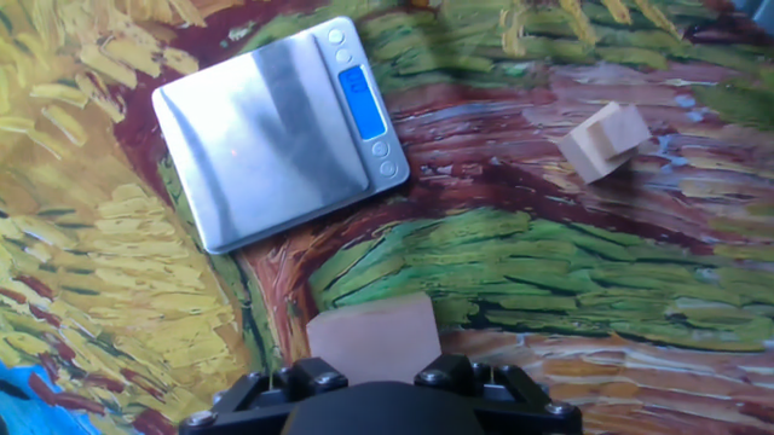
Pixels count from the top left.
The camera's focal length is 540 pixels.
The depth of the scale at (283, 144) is 31.5 centimeters.
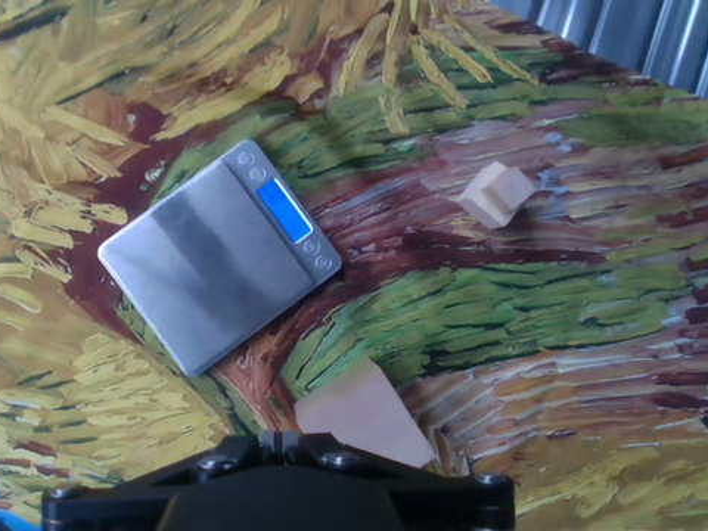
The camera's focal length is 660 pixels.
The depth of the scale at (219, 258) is 42.9 centimeters.
